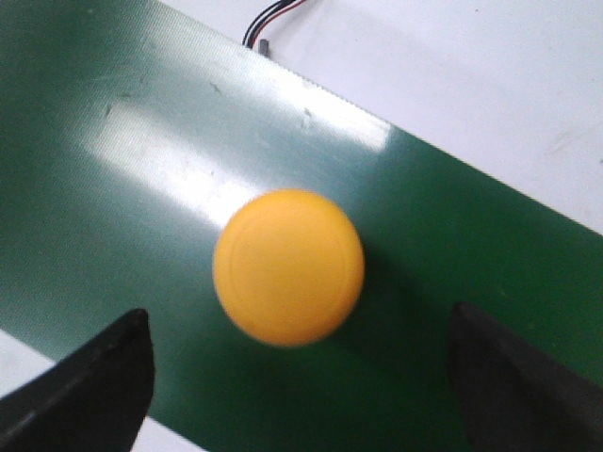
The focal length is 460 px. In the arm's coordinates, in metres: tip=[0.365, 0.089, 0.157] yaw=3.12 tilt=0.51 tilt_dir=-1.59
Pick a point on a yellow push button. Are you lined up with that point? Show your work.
Yellow push button: at (289, 259)
Spot straight below the gripper: (310, 342)
Error right in the picture ≈ -0.005 m
Error up in the picture ≈ 0.021 m
Picture right, in the arm's axes = (cos(yaw), sin(yaw)) = (cos(3.12), sin(3.12)) = (-1.000, 0.022)
Picture up, in the arm's axes = (-sin(yaw), cos(yaw)) = (-0.022, -1.000)
Move = error right × picture right + error up × picture up = -0.005 × (-1.000, 0.022) + 0.021 × (-0.022, -1.000) = (0.005, -0.021) m
Target = tip + move = (0.365, 0.089) + (0.005, -0.021) = (0.370, 0.068) m
Distance to move = √(0.005² + (-0.021)²) = 0.022 m
Lined up (within 0.02 m)? 0.022 ≥ 0.02, so no
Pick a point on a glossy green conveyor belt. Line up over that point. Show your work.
Glossy green conveyor belt: at (143, 124)
Spot straight below the gripper: (310, 342)
Error right in the picture ≈ -0.068 m
Error up in the picture ≈ 0.082 m
Picture right, in the arm's axes = (cos(yaw), sin(yaw)) = (cos(3.12), sin(3.12)) = (-1.000, 0.022)
Picture up, in the arm's axes = (-sin(yaw), cos(yaw)) = (-0.022, -1.000)
Move = error right × picture right + error up × picture up = -0.068 × (-1.000, 0.022) + 0.082 × (-0.022, -1.000) = (0.066, -0.083) m
Target = tip + move = (0.365, 0.089) + (0.066, -0.083) = (0.431, 0.006) m
Distance to move = √(0.066² + (-0.083)²) = 0.106 m
Lined up already (within 0.02 m)? 0.106 ≥ 0.02, so no
